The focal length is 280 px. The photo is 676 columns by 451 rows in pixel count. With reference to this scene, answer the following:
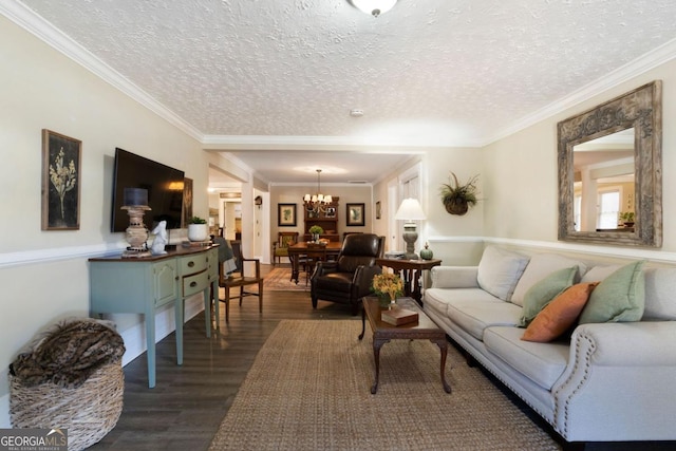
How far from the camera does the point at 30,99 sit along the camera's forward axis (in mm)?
1686

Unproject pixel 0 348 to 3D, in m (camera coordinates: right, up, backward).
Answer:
(-1.86, -0.68, -1.56)

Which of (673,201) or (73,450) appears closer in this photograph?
(73,450)

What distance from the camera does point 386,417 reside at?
176 centimetres

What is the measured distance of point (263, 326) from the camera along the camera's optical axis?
3297 millimetres

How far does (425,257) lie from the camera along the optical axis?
3.82 m

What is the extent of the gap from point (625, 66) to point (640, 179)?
89 centimetres

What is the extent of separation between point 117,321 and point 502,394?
3104 millimetres

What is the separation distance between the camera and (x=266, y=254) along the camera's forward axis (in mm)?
8047

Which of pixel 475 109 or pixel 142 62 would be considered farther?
pixel 475 109

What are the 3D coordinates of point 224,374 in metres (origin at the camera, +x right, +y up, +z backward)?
(-0.92, -1.20, -2.28)

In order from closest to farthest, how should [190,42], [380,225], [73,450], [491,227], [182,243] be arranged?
[73,450] < [190,42] < [182,243] < [491,227] < [380,225]

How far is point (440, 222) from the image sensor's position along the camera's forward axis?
4199 millimetres

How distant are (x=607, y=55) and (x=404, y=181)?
141 inches

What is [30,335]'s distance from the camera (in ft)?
5.59

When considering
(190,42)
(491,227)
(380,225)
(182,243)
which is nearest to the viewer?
(190,42)

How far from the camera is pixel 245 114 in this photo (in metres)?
3.13

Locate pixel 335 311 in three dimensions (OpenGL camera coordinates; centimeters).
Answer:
(-4, -119, -393)

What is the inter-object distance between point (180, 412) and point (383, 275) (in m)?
1.71

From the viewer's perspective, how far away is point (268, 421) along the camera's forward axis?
1.73m

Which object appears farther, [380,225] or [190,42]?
[380,225]

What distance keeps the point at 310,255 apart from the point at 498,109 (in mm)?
3974

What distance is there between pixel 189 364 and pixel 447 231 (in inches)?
140
